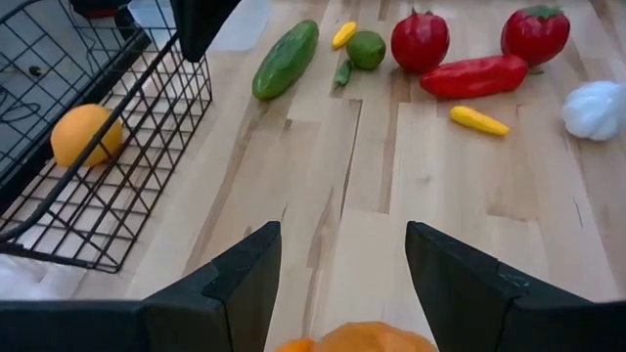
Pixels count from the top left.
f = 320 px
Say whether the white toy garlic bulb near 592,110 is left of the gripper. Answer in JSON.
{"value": false}
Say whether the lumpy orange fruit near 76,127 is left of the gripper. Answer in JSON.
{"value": true}
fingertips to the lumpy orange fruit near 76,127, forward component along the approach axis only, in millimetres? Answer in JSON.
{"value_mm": 231}
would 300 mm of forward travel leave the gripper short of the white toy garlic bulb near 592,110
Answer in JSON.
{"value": false}
